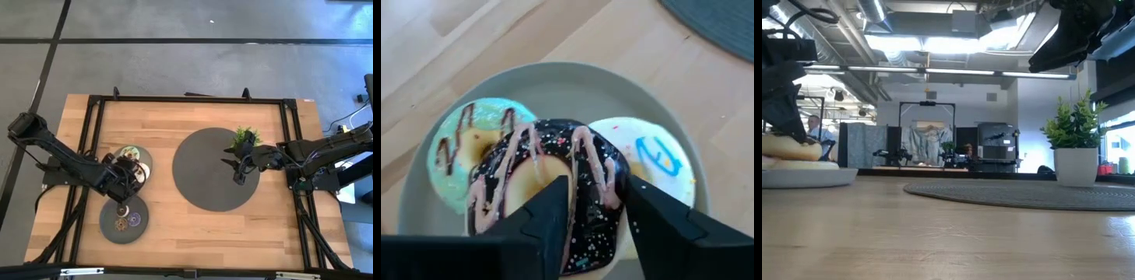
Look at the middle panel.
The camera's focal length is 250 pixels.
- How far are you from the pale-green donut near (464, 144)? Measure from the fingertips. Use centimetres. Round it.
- 9 centimetres
